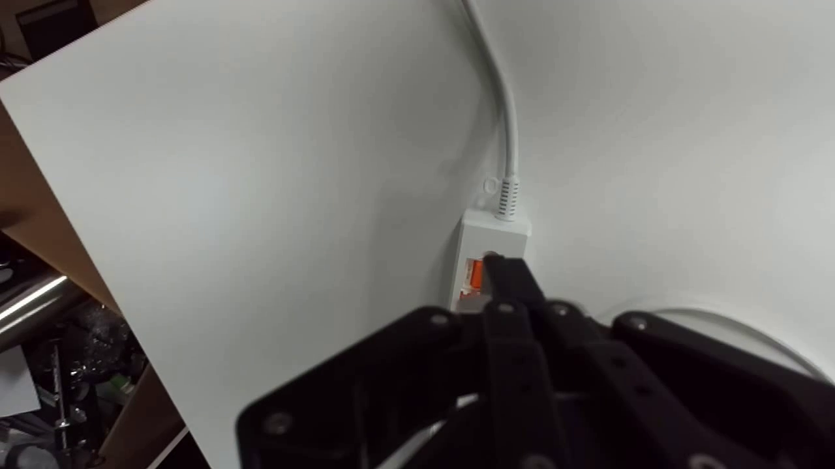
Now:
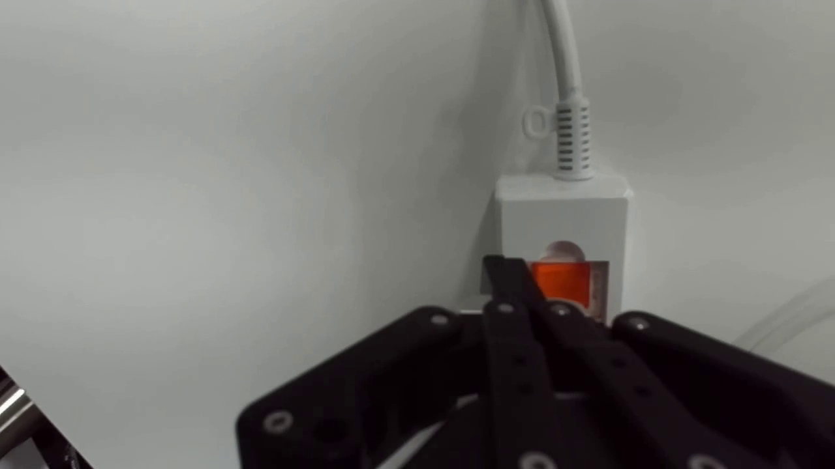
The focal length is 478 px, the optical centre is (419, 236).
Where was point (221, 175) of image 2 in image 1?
[295, 175]
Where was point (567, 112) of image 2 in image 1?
[507, 184]
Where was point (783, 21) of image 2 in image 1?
[623, 160]
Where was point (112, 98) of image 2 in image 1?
[235, 113]
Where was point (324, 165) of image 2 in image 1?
[363, 182]
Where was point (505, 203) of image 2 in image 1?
[466, 226]
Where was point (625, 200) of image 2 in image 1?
[526, 237]
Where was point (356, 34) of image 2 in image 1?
[399, 113]
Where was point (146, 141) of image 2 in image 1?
[251, 144]
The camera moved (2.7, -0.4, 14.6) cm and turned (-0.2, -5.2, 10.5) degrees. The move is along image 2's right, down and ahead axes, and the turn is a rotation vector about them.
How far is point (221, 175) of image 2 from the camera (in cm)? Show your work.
In image 1: (295, 175)
Lens distortion: small
Corrected for the turn = (295, 175) rotated by (0.2, 5.2, -10.5) degrees = (331, 194)
Disparity in x = 331 - 221 = 110 px
Pixels from centre = 331 - 419 = -88 px
Depth = (focal length * move right - pixels from centre * move ahead) / disparity = (478 * 2.7 - (-88) * 14.6) / 110 = (1290.6 - (-1284.8)) / 110 = 2575.4 / 110 = 23.4 cm
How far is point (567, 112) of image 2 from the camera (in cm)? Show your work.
In image 1: (507, 184)
Lens distortion: small
Corrected for the turn = (507, 184) rotated by (0.2, 5.2, -10.5) degrees = (541, 162)
Disparity in y = 162 - 112 = 50 px
Pixels from centre = 162 - 236 = -74 px
Depth = (focal length * move down - pixels from centre * move ahead) / disparity = (478 * (-0.4) - (-74) * 14.6) / 50 = (-191.2 - (-1080.4)) / 50 = 889.2 / 50 = 17.8 cm
